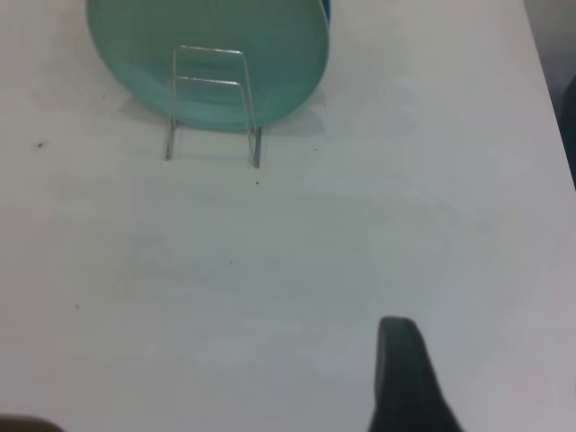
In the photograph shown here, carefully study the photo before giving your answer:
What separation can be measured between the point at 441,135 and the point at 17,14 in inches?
18.95

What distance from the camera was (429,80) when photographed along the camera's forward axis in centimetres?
60.0

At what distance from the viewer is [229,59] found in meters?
0.505

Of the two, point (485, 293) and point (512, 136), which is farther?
point (512, 136)

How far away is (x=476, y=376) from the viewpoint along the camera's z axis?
43.2cm

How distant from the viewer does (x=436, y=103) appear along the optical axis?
0.583m

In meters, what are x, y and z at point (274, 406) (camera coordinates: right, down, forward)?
(-0.006, 0.139, 0.410)

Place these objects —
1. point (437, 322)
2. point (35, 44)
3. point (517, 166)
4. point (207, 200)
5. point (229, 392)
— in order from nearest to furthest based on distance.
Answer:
1. point (229, 392)
2. point (437, 322)
3. point (207, 200)
4. point (517, 166)
5. point (35, 44)

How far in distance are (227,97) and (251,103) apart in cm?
3.0

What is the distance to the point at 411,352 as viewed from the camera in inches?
4.18

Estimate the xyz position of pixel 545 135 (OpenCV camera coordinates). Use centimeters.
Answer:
(27.0, -8.8, 56.9)

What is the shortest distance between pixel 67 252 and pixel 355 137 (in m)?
0.292

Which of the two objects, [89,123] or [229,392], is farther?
[89,123]

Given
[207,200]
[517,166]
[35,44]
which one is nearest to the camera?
[207,200]

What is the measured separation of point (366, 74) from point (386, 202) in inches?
6.58

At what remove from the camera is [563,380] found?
435 millimetres

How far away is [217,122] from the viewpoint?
54.3 centimetres

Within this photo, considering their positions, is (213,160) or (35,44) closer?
(213,160)

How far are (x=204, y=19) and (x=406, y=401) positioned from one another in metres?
0.445

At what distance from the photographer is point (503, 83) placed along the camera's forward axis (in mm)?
604

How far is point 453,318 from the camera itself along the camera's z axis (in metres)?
0.457

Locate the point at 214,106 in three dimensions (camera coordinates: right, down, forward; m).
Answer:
(-0.068, -0.112, 0.540)

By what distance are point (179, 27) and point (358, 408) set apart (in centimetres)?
35.1
